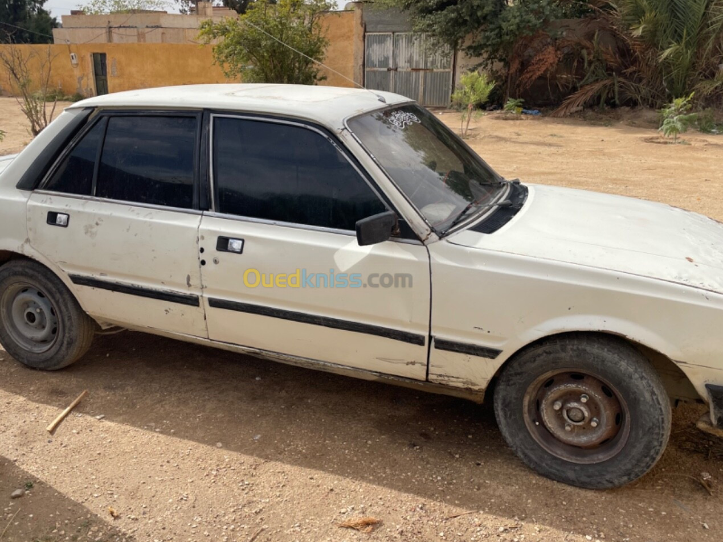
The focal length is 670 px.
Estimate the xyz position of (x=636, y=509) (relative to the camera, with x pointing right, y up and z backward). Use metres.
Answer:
(1.15, -1.00, -2.86)

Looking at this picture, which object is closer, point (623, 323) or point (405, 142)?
point (623, 323)

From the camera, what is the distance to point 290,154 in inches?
126

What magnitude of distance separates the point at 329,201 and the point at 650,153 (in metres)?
10.7

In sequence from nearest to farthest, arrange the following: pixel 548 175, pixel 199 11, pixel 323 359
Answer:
pixel 323 359 → pixel 548 175 → pixel 199 11

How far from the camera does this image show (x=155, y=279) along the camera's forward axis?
3.43 metres

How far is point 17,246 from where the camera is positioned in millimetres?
3698

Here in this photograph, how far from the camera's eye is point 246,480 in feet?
9.87

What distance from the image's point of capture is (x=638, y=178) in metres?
9.81

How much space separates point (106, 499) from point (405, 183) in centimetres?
195

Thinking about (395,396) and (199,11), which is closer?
(395,396)

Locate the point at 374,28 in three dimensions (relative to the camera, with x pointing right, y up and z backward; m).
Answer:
(0.36, 7.26, -20.16)

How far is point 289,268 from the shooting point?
3116mm

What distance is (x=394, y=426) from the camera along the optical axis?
11.4 feet

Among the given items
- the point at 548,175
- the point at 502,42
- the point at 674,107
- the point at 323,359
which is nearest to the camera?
the point at 323,359

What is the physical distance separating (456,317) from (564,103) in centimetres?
1623

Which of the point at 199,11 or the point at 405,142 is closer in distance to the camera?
the point at 405,142

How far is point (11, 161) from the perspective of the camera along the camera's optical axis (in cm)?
391

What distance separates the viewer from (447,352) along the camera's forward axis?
300 cm

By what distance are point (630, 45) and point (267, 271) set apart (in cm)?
1632

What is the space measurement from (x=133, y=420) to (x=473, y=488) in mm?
1798

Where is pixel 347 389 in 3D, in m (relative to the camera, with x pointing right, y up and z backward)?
(-0.08, -0.68, -3.86)

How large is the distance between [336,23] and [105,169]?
18555 millimetres
